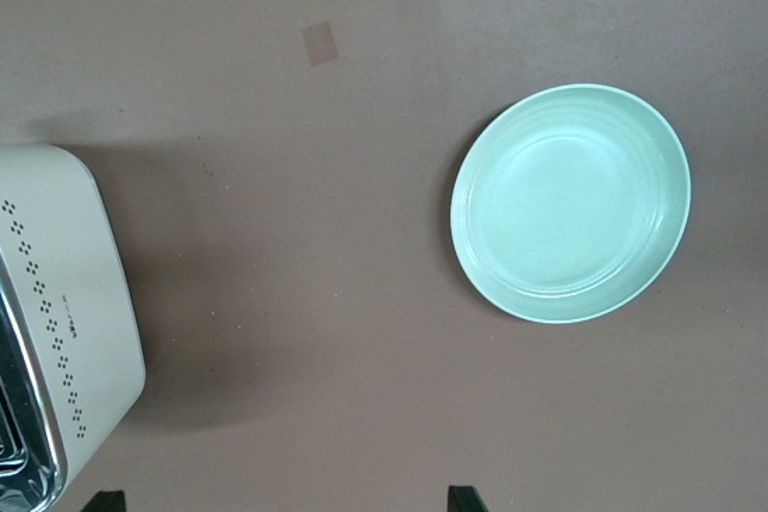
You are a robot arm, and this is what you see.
Turning the picture 90 degrees clockwise into portrait, which half would hold the toaster, the bottom or top?
top
Where should a robot be, left or right of the pale mint-green plate at 570,202, to push it away from the side edge of the picture it's nearest?
right
With respect to the toaster, does a rightward slide of the gripper in the camera image move it away from it or toward it?
away from it
